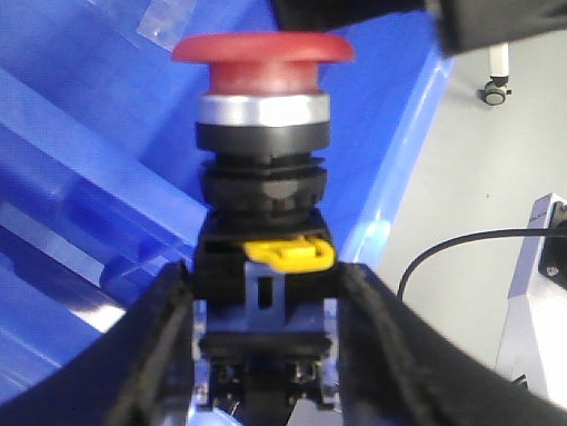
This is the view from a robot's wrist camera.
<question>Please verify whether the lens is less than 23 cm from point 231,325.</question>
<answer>yes</answer>
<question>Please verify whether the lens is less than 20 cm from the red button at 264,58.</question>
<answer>yes</answer>
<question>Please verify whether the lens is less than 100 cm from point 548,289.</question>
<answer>yes</answer>
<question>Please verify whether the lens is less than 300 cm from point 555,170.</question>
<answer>yes</answer>
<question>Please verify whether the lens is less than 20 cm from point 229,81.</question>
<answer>yes</answer>
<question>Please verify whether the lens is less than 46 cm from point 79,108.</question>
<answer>yes</answer>
